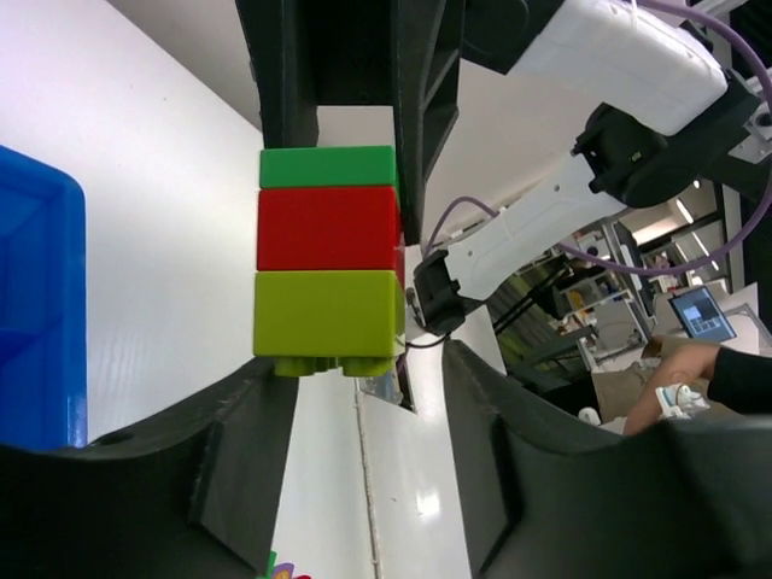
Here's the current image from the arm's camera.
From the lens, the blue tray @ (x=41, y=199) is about 10.5 inches away.
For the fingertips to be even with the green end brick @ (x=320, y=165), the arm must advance 0.4 inches.
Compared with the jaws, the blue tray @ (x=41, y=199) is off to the left.
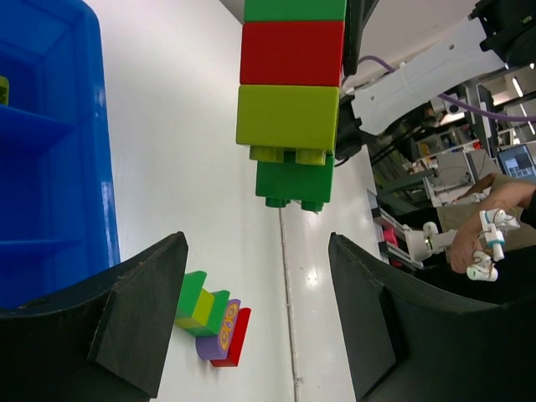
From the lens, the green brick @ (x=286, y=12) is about 3.9 inches away.
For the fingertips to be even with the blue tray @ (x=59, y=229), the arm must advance 2.0 inches.
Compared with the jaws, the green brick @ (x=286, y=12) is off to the right.
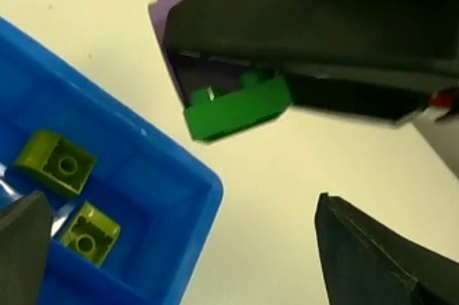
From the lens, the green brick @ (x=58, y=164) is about 14.8 inches away.
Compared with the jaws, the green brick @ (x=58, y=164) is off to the left.
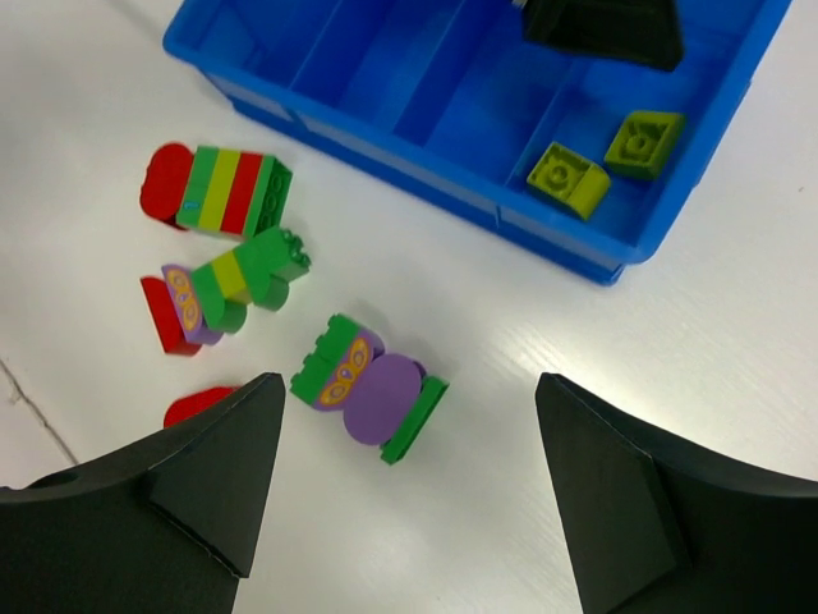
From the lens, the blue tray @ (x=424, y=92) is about 13.3 inches away.
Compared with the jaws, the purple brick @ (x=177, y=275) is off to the left.
